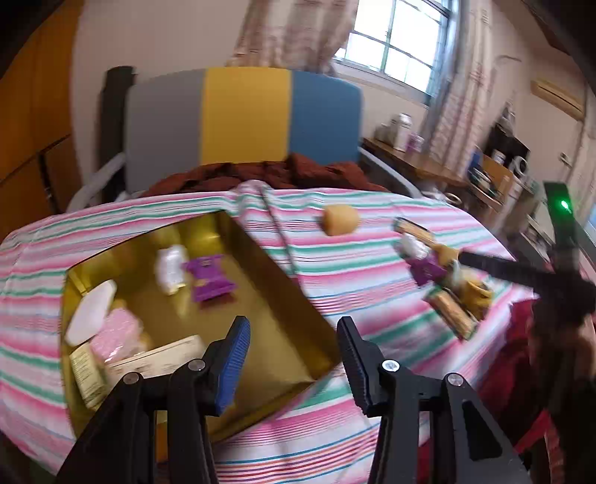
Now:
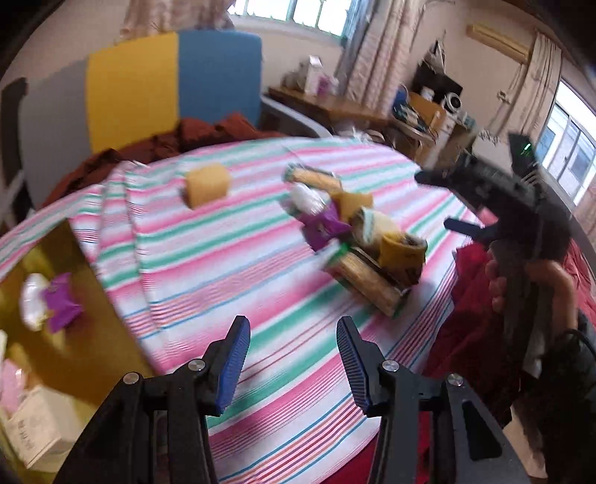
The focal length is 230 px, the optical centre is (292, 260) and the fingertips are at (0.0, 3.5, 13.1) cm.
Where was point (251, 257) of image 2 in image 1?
[378, 281]
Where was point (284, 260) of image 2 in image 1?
[400, 288]
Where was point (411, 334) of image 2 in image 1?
[476, 356]
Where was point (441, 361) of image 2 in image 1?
[492, 381]
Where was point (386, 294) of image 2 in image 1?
[464, 323]
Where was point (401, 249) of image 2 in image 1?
[479, 291]
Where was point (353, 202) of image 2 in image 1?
[447, 254]
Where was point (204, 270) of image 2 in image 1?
[344, 283]
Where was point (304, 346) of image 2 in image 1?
[409, 349]
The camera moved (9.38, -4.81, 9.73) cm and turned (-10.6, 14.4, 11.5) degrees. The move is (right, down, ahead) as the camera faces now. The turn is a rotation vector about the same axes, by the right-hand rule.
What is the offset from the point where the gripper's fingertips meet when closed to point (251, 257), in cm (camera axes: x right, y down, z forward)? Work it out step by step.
In image 1: (378, 281)
Lens distortion: too large to triangulate
Depth ~ 27.6 cm
Right of the camera = (x - centre x) * depth / focal length = (251 - 292) * 27.6 / 230 = -4.9 cm
Down from the camera = (y - centre y) * depth / focal length = (257 - 260) * 27.6 / 230 = -0.4 cm
From the fingertips = (right, down, depth) - fingertips = (-4.9, -0.4, 27.6) - (0.0, 3.5, 13.1) = (-4.9, -3.9, 14.5) cm
Is that point where the fingertips would close? no
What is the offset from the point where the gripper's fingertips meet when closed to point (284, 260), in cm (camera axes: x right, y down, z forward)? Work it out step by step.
In image 1: (400, 288)
Lens distortion: too large to triangulate
Depth ~ 28.3 cm
Right of the camera = (x - centre x) * depth / focal length = (284 - 292) * 28.3 / 230 = -1.0 cm
Down from the camera = (y - centre y) * depth / focal length = (260 - 260) * 28.3 / 230 = 0.0 cm
From the fingertips = (right, down, depth) - fingertips = (-1.0, 0.0, 28.3) - (0.0, 3.5, 13.1) = (-1.0, -3.5, 15.2) cm
Is that point where the fingertips would close? no
